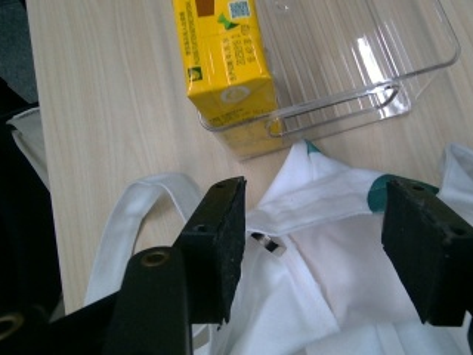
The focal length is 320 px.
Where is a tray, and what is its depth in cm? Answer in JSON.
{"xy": [358, 52], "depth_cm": 27.1}
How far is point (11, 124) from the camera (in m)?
0.387
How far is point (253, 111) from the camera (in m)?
0.176
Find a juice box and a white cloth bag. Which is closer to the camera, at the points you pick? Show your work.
Juice box: pixel (229, 89), depth: about 15.0 cm
White cloth bag: pixel (321, 301), depth: about 19.7 cm
Compare the depths: 15.0 < 19.7
Closer to the camera: juice box
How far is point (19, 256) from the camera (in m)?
0.308
